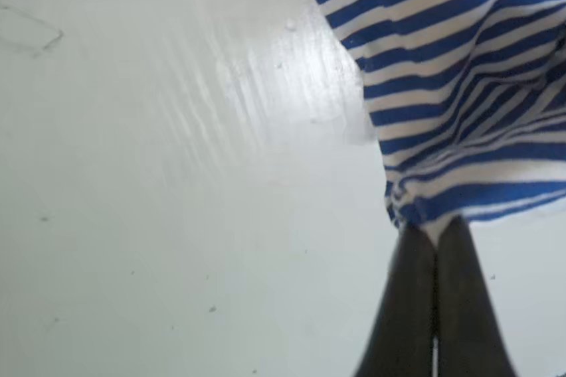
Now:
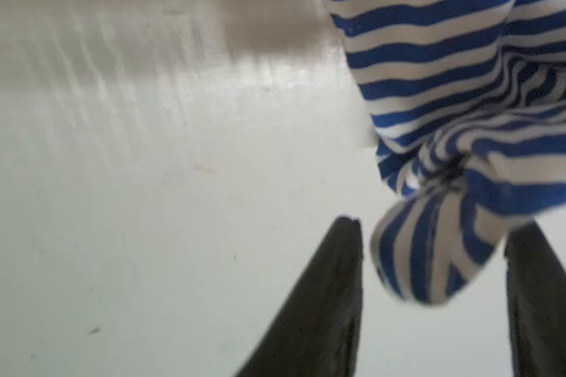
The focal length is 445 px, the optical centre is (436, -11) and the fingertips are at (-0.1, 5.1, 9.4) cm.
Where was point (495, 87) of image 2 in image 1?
[477, 107]
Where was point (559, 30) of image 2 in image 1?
[521, 55]
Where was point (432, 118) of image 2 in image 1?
[427, 140]
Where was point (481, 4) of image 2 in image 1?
[454, 44]
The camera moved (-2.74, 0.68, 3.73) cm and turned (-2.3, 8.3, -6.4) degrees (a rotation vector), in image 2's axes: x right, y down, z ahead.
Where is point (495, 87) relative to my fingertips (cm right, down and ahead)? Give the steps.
Same point in image 1: (477, 107)
Lens distortion: small
Without the rotation = (477, 107) rotated by (2.3, -8.3, 6.4) degrees = (400, 88)
Shift in x = 400 - 495 = -95 px
Pixels from centre = 400 - 436 = -36 px
Depth = (focal length * move right - pixels from centre * move ahead) / shift = (445 * (-2.74) - (-36) * 3.73) / (-95) = (-1219.3 - (-134.28)) / (-95) = -1085.02 / (-95) = 11.4 cm
Right of the camera = (x - centre x) * depth / focal length = (495 - 436) * 11.4 / 445 = 1.5 cm
Down from the camera = (y - centre y) * depth / focal length = (87 - (-11)) * 11.4 / 445 = 2.5 cm
From the fingertips = (right, down, depth) - fingertips = (1.5, 2.5, 11.4) - (-0.1, 5.1, 9.4) = (1.6, -2.6, 2.0) cm
Is that point where the fingertips would close? no
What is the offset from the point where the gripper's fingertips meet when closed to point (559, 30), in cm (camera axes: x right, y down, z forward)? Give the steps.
Same point in image 1: (521, 55)
Lens distortion: small
Without the rotation = (521, 55) rotated by (2.3, -8.3, 6.4) degrees = (449, 41)
Shift in x = 449 - 559 = -110 px
Pixels from centre = 449 - 436 = 13 px
Depth = (focal length * move right - pixels from centre * move ahead) / shift = (445 * (-2.74) - 13 * 3.73) / (-110) = (-1219.3 - 48.49) / (-110) = -1267.79 / (-110) = 11.5 cm
Right of the camera = (x - centre x) * depth / focal length = (559 - 436) * 11.5 / 445 = 3.2 cm
Down from the camera = (y - centre y) * depth / focal length = (30 - (-11)) * 11.5 / 445 = 1.1 cm
From the fingertips = (right, down, depth) - fingertips = (3.2, 1.1, 11.5) - (-0.1, 5.1, 9.4) = (3.3, -4.0, 2.1) cm
Is that point where the fingertips would close? no
